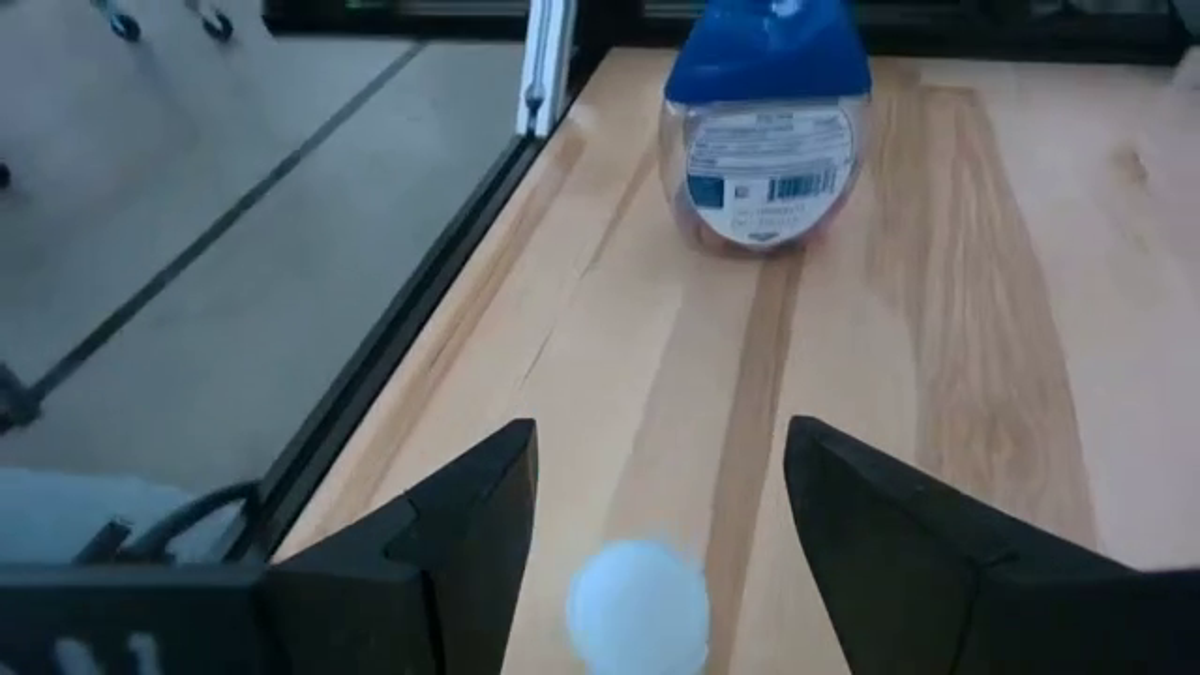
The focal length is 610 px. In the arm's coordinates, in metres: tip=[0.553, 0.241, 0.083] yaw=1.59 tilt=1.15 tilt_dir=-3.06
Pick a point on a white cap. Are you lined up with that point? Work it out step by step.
White cap: pixel (638, 600)
Spot straight below the gripper: (686, 619)
Gap right in the image: about -0.008 m
Gap up in the image: about -0.020 m, after correcting for the viewing angle (in raw pixels, the point is above the landing spot)
Image right, in the arm's axes = (cos(yaw), sin(yaw)) = (cos(1.59), sin(1.59)) = (-0.019, 1.000)
Image up, in the arm's axes = (-sin(yaw), cos(yaw)) = (-1.000, -0.019)
Move = gap right * image right + gap up * image up = -0.008 * (-0.019, 1.000) + (-0.020) * (-1.000, -0.019) = (0.020, -0.008) m
New position = tip + move = (0.553, 0.241) + (0.020, -0.008) = (0.573, 0.233) m
Distance to move = sqrt(0.020^2 + (-0.008)^2) = 0.022 m
Lined up (within 0.02 m)? 0.022 >= 0.02, so no
